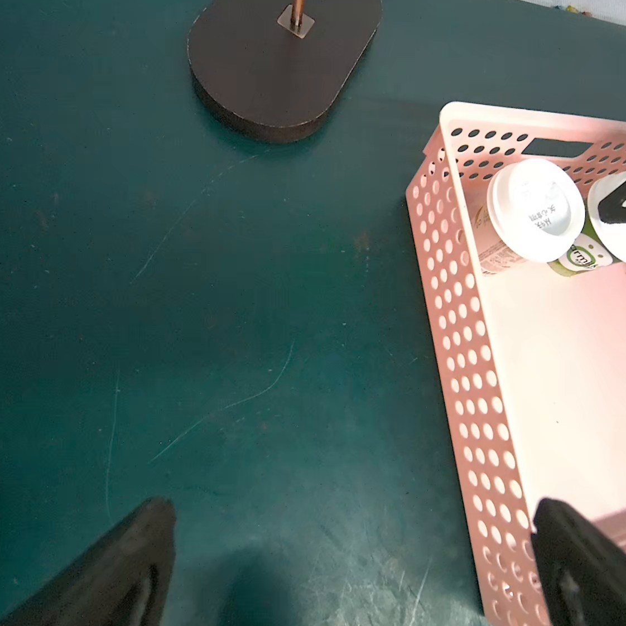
Quick check: how far is the lid @ x=534, y=198 from the yogurt cup @ x=608, y=242?
Answer: About 72 mm.
Would a ruler show the lid @ x=534, y=198 as wider than 50 mm?
Answer: Yes.
